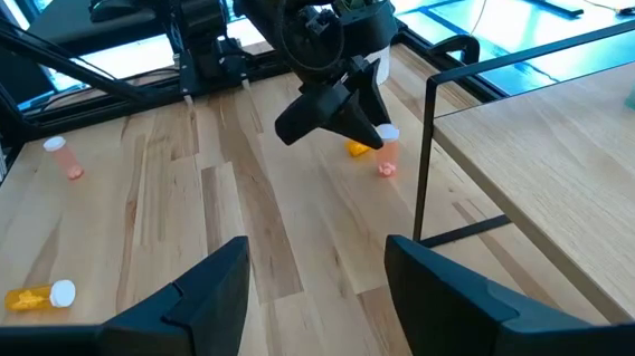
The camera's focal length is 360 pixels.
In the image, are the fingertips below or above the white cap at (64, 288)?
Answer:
above
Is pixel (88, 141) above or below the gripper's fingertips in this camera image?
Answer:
above
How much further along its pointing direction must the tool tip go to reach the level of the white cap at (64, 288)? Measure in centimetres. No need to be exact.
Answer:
21
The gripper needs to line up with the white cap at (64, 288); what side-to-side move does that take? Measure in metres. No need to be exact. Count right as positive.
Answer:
-0.24
